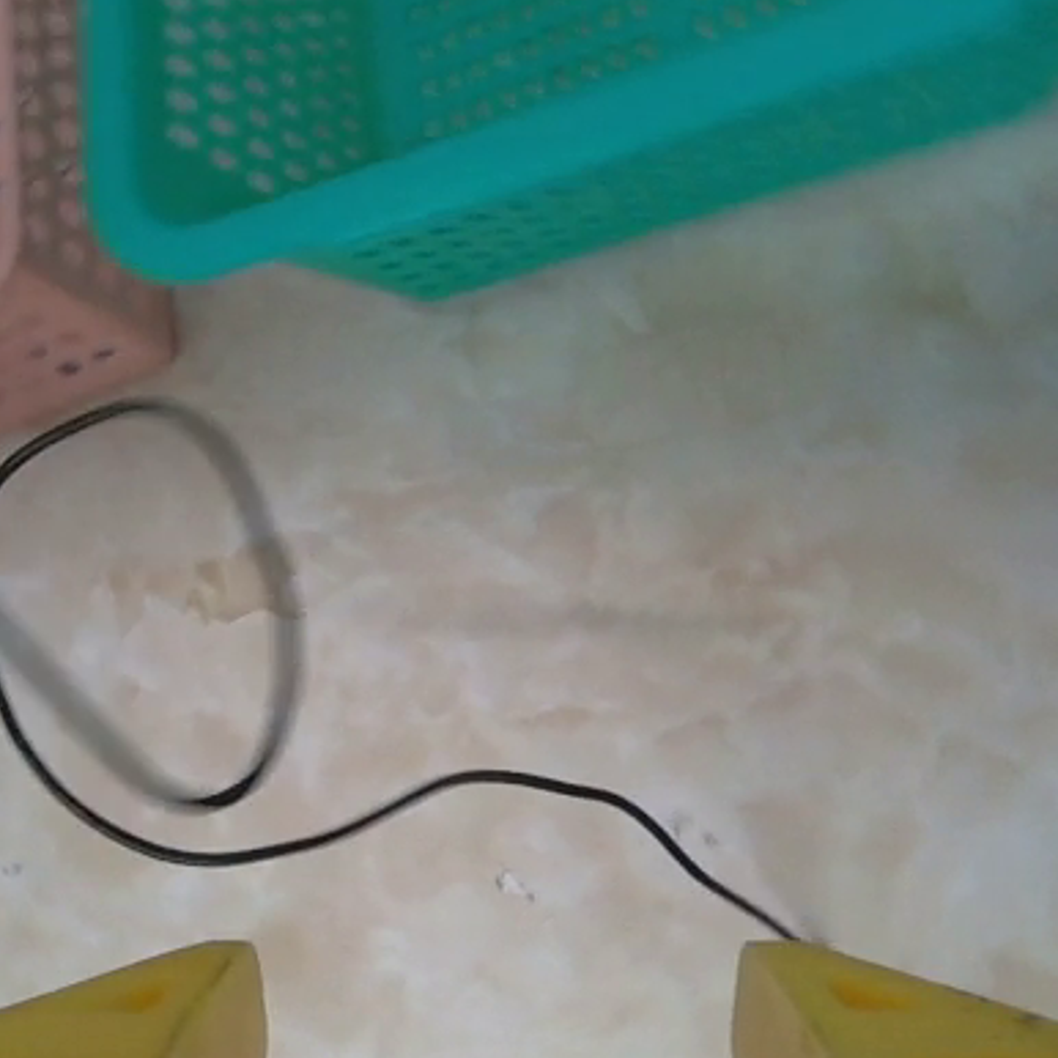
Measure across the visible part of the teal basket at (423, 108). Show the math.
Actual size ≈ 23.4 cm
Edge pixels: (86, 108), (1026, 108)
Apparent size = 1026 − 86 = 940 px
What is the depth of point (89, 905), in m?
0.345
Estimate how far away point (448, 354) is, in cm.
33.4
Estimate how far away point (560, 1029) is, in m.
0.281
